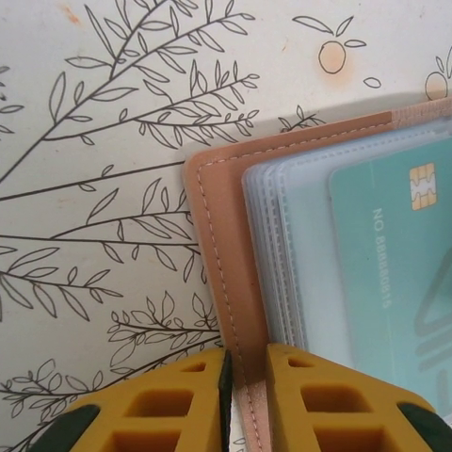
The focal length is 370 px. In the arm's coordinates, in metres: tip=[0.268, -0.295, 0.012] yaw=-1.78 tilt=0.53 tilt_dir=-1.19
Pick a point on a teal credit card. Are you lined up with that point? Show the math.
Teal credit card: pixel (413, 264)
Where the gripper would land: (246, 362)
Error right in the image ≈ 0.044 m
Error up in the image ≈ 0.023 m
Image right, in the arm's axes = (cos(yaw), sin(yaw)) = (cos(-1.78), sin(-1.78)) = (-0.208, -0.978)
Image up, in the arm's axes = (-sin(yaw), cos(yaw)) = (0.978, -0.208)
Move = error right * image right + error up * image up = 0.044 * (-0.208, -0.978) + 0.023 * (0.978, -0.208) = (0.013, -0.048) m
New position = tip + move = (0.268, -0.295) + (0.013, -0.048) = (0.281, -0.343) m
Length of the move = sqrt(0.013^2 + (-0.048)^2) = 0.050 m
Lined up (within 0.02 m)? 0.050 >= 0.02, so no
